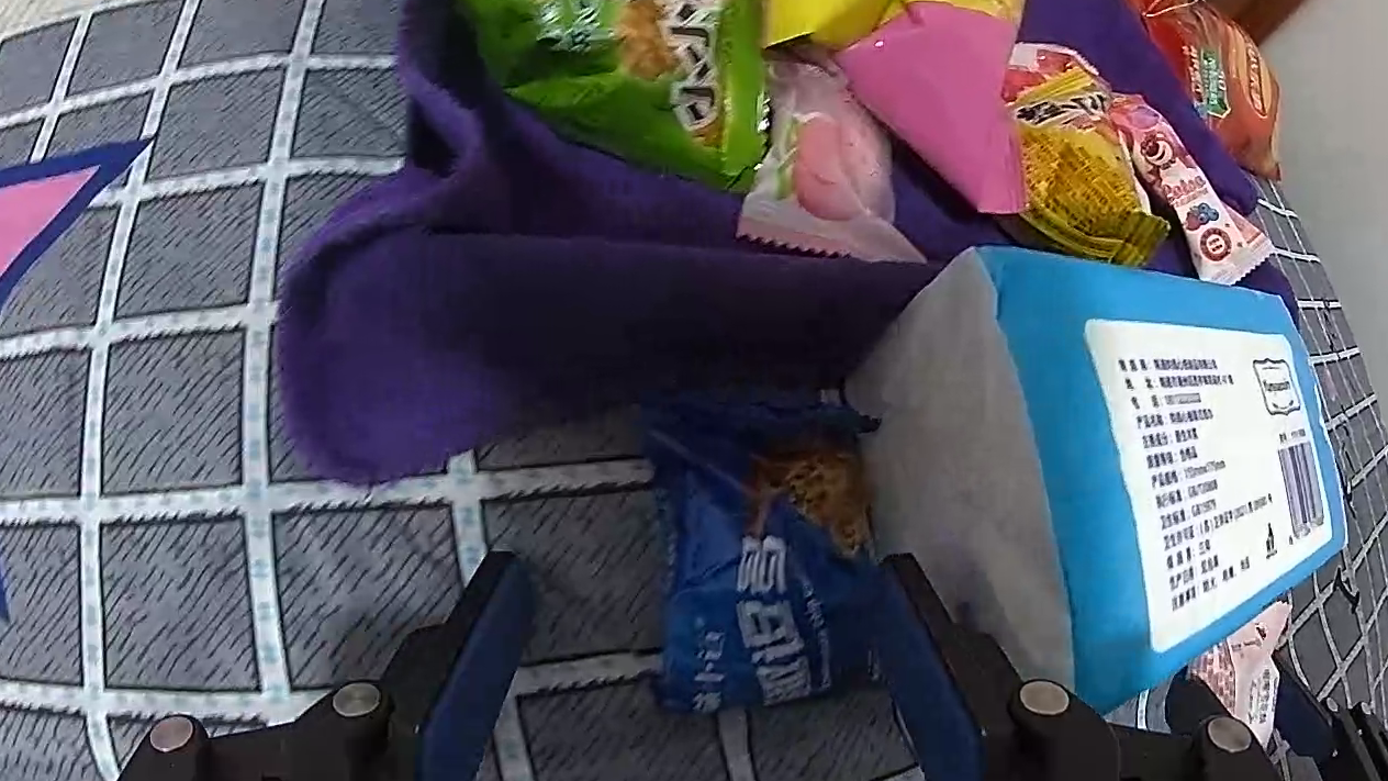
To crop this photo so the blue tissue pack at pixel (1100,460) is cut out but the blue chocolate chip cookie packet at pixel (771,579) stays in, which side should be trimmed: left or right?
right
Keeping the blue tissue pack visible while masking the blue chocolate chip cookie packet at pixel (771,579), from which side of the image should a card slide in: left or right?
left
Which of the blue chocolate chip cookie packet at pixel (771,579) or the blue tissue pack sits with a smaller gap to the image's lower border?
the blue chocolate chip cookie packet
